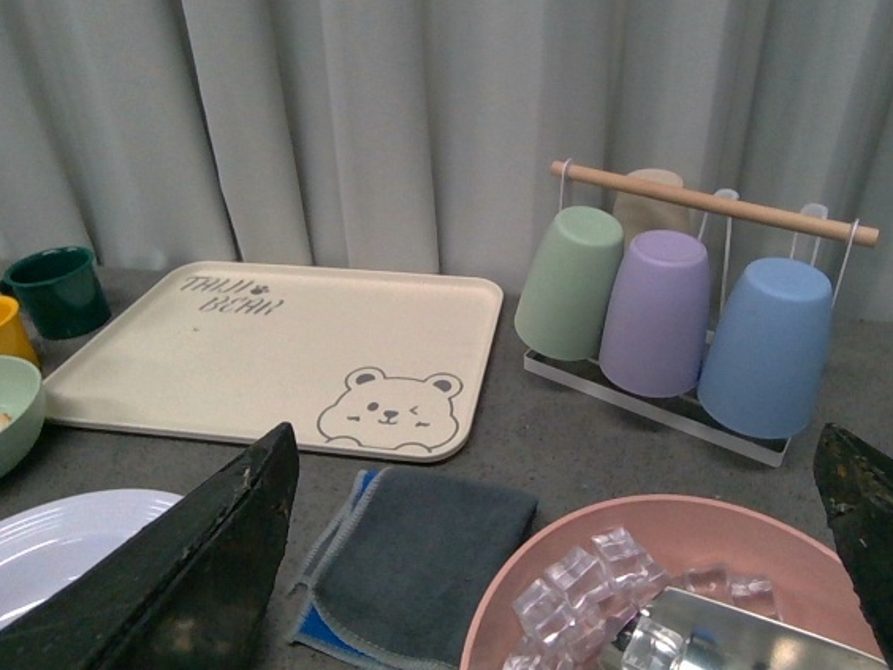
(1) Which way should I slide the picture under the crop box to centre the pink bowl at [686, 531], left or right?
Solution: left
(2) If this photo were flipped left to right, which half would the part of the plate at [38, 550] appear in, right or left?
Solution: right
